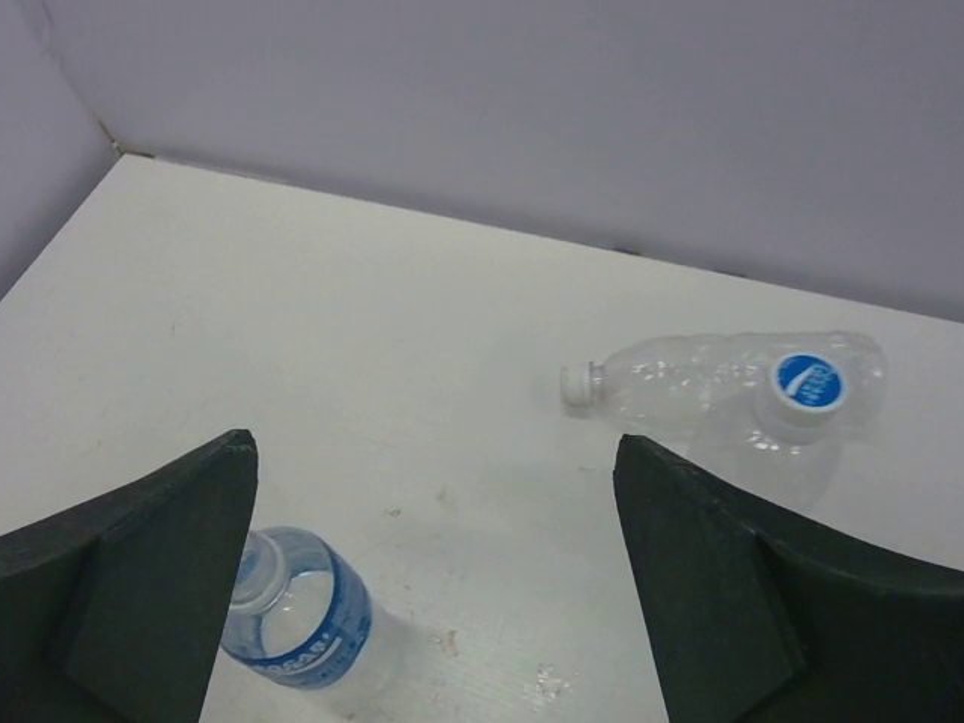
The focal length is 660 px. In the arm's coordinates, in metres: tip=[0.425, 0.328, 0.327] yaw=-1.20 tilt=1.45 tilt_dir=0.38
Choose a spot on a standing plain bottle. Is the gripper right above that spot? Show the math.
Standing plain bottle: pixel (785, 449)
Going straight down, the gripper lands at: (499, 657)
Error right in the image ~ 0.137 m
Error up in the image ~ 0.056 m
Image right, in the arm's axes = (cos(yaw), sin(yaw)) = (cos(-1.20), sin(-1.20)) = (0.362, -0.932)
Image up, in the arm's axes = (-sin(yaw), cos(yaw)) = (0.932, 0.362)
Move = error right * image right + error up * image up = 0.137 * (0.362, -0.932) + 0.056 * (0.932, 0.362) = (0.102, -0.107) m
New position = tip + move = (0.425, 0.328) + (0.102, -0.107) = (0.527, 0.221) m
Distance to move = sqrt(0.102**2 + (-0.107)**2) = 0.148 m
Lined up (within 0.02 m)? 0.148 >= 0.02, so no
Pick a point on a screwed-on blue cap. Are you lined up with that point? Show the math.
Screwed-on blue cap: pixel (806, 380)
Going straight down, the gripper lands at: (499, 657)
Error right in the image ~ 0.137 m
Error up in the image ~ 0.068 m
Image right, in the arm's axes = (cos(yaw), sin(yaw)) = (cos(-1.20), sin(-1.20)) = (0.362, -0.932)
Image up, in the arm's axes = (-sin(yaw), cos(yaw)) = (0.932, 0.362)
Move = error right * image right + error up * image up = 0.137 * (0.362, -0.932) + 0.068 * (0.932, 0.362) = (0.113, -0.103) m
New position = tip + move = (0.425, 0.328) + (0.113, -0.103) = (0.538, 0.225) m
Distance to move = sqrt(0.113**2 + (-0.103)**2) = 0.153 m
Lined up (within 0.02 m)? 0.153 >= 0.02, so no
